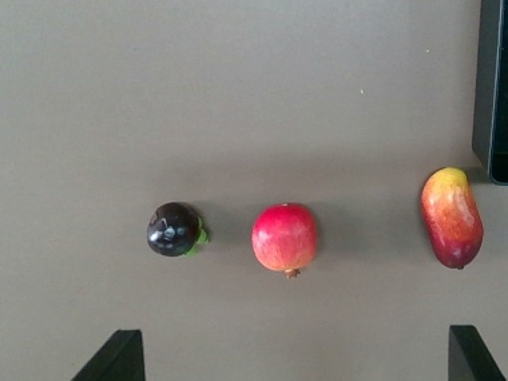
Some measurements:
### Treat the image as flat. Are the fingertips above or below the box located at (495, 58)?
Below

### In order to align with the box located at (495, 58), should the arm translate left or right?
Right

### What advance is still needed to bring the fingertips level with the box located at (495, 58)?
37.2 cm

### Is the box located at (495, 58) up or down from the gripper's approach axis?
Up

